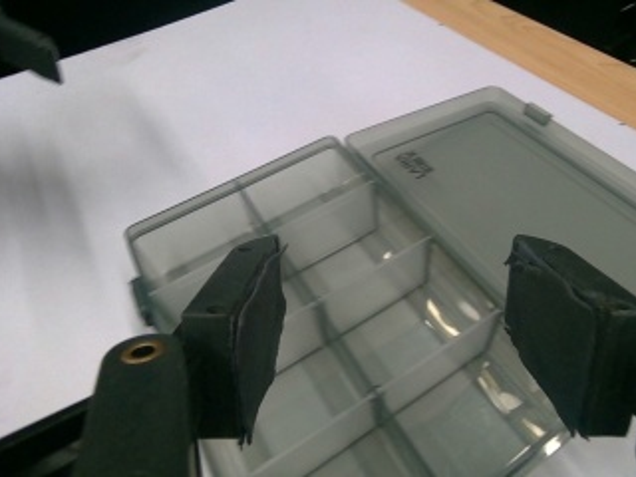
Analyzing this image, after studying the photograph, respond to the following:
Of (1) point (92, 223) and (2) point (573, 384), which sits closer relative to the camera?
(2) point (573, 384)

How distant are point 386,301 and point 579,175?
0.510 ft

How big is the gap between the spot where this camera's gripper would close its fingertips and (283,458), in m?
0.092

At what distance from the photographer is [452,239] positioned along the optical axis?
250mm

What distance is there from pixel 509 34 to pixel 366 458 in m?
0.411

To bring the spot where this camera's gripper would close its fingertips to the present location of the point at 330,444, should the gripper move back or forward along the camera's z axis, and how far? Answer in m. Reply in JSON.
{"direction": "forward", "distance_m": 0.063}

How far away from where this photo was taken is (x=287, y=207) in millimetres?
279

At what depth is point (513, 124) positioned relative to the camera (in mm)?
302

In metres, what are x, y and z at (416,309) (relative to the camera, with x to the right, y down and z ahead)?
(0.053, 0.038, 0.227)

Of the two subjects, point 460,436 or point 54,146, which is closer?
point 460,436

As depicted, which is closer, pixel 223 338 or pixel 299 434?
pixel 223 338

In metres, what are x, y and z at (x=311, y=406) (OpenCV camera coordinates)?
(-0.003, 0.080, 0.206)

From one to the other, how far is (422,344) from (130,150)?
0.274 meters

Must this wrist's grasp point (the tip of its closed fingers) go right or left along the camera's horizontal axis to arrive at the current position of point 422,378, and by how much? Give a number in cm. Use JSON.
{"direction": "right", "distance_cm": 2.6}

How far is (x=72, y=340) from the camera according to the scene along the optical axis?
0.252m

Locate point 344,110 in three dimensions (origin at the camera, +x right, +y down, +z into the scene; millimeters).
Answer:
(22, -103, 346)

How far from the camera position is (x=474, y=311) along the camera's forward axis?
22.0 cm

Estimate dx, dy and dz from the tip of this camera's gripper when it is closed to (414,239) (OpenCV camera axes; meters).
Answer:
(0.039, -0.006, 0.143)

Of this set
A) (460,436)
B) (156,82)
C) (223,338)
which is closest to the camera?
(223,338)

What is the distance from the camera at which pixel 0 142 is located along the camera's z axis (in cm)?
38.6

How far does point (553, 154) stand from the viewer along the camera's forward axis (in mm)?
278

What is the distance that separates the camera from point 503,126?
0.995 ft

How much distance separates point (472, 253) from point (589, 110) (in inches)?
6.51

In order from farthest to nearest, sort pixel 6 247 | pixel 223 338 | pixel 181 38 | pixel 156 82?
pixel 181 38, pixel 156 82, pixel 6 247, pixel 223 338

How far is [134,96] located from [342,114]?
0.640 ft

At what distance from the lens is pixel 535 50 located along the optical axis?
0.389m

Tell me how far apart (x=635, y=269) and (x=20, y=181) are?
0.421 meters
